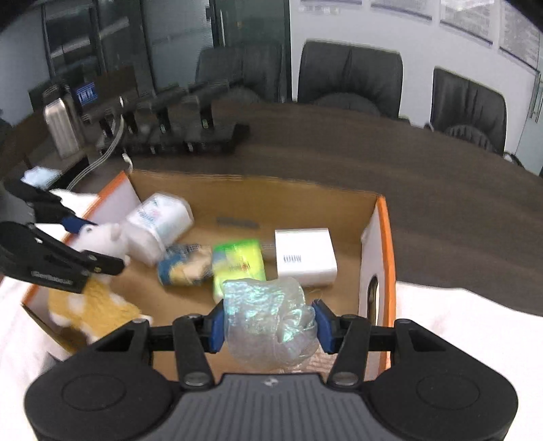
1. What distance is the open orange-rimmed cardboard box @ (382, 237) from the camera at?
around 20.1 centimeters
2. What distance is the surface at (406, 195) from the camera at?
around 35.3 centimeters
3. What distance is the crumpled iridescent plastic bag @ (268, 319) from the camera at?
around 12.0 centimeters
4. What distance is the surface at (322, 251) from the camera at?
around 24.0 centimeters
